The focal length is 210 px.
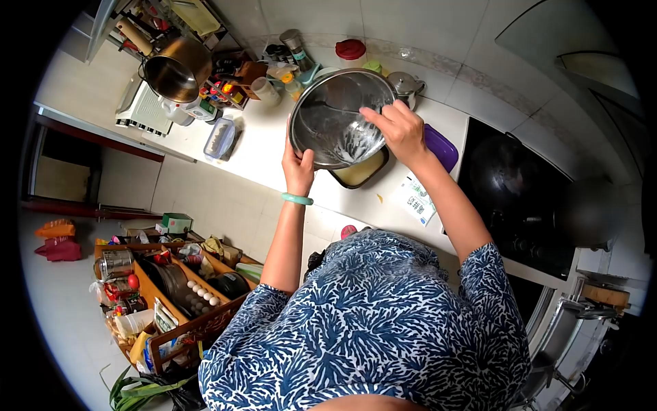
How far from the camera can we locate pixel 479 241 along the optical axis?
310mm

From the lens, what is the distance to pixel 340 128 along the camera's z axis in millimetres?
500

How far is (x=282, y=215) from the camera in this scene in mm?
407

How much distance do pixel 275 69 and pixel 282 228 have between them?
64.8cm

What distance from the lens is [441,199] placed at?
13.61 inches

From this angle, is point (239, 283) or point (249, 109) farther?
point (239, 283)

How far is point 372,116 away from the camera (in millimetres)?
319

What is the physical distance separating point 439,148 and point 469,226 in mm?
420

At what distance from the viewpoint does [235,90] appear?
0.72 meters

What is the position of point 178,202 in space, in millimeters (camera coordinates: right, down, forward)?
(-1759, -33, 1828)

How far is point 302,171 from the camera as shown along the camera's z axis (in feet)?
1.28

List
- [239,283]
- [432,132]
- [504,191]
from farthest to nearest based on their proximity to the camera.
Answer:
1. [239,283]
2. [432,132]
3. [504,191]

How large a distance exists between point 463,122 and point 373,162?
42.1 cm

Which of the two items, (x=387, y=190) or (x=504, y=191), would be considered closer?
(x=504, y=191)

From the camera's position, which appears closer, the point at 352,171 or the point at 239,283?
the point at 352,171

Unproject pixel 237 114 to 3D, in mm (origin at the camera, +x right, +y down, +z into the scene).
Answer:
(-454, -411, 804)

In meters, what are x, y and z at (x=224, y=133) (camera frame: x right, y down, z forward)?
(-0.458, -0.285, 0.718)

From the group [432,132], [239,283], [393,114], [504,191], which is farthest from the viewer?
[239,283]

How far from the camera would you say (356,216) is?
711 mm

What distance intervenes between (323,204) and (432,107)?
0.56m

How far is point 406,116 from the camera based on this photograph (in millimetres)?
303

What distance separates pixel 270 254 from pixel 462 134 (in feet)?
2.41

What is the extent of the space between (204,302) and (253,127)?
91.9cm
